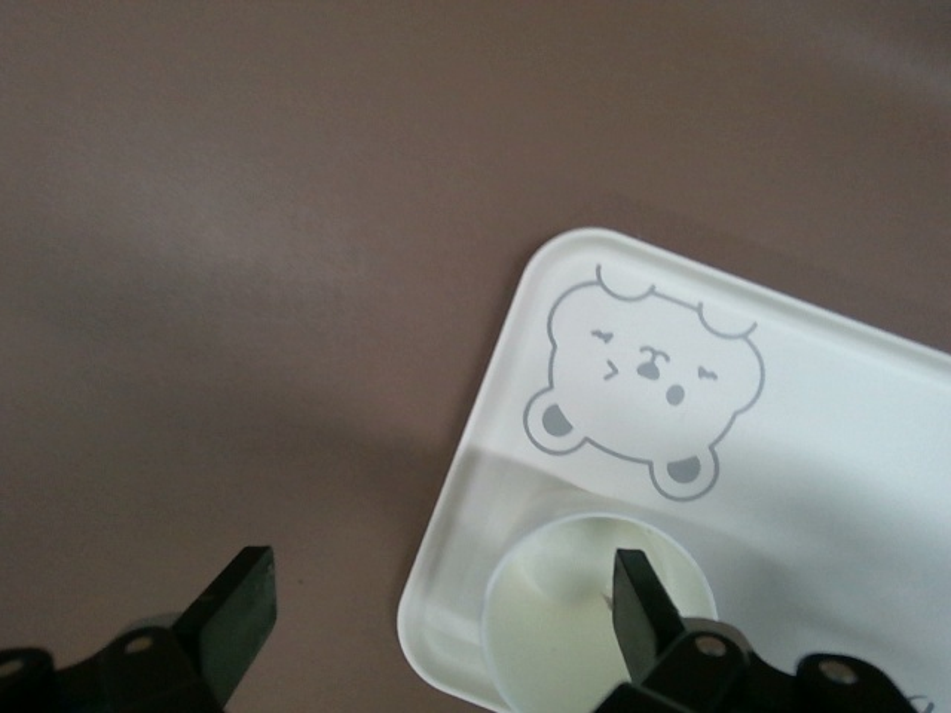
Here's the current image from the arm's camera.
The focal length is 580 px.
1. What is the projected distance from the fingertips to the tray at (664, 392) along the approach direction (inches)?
Approximately 4.2 inches
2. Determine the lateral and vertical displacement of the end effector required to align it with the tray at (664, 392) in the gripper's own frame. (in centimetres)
Right: 9.6 centimetres, up: 3.9 centimetres
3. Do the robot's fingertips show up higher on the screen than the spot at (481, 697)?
Yes
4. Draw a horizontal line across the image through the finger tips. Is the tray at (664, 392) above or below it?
Above
